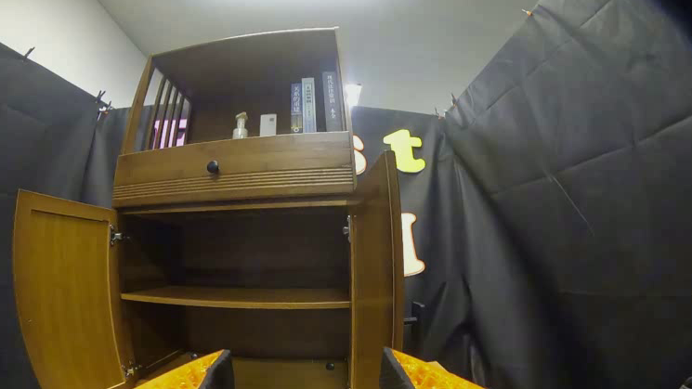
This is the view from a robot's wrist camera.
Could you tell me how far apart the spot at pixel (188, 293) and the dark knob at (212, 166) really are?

About 35 centimetres

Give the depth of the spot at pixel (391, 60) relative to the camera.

About 184 centimetres

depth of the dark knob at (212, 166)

About 57 centimetres

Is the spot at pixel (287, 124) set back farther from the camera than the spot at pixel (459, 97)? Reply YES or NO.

NO

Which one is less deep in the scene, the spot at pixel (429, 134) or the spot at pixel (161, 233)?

The spot at pixel (161, 233)

